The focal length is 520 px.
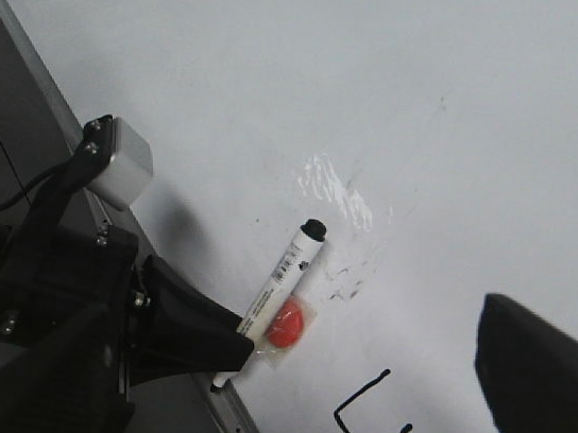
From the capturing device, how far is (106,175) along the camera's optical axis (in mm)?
231

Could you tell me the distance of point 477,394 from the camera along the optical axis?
0.252 meters

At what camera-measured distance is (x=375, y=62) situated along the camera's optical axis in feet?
1.051

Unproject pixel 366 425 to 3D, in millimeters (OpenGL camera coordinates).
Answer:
(41, -110, -281)

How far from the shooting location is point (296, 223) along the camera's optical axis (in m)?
0.333

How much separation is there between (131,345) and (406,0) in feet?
0.837

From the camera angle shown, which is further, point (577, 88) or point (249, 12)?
point (249, 12)

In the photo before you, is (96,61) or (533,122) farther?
(96,61)

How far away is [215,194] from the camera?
0.380 meters

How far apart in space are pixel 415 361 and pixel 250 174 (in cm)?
16.7

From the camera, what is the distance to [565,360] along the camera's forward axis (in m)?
0.084

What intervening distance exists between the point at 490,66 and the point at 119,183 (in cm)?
20.0

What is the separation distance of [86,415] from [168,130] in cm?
34.9

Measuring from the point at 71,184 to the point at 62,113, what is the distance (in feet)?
1.037

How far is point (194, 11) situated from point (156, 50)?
0.164 ft

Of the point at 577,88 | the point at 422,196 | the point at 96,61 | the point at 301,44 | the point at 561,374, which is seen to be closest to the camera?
the point at 561,374

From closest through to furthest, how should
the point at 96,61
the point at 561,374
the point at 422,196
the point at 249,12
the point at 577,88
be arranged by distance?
1. the point at 561,374
2. the point at 577,88
3. the point at 422,196
4. the point at 249,12
5. the point at 96,61

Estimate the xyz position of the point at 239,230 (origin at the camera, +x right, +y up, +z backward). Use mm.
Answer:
(-34, -10, -360)

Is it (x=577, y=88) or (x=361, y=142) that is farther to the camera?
(x=361, y=142)

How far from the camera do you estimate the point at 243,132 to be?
1.232ft

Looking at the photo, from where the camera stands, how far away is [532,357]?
90 millimetres

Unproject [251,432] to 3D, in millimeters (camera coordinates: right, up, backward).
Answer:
(-22, -129, -319)

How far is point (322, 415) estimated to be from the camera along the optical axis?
0.296m
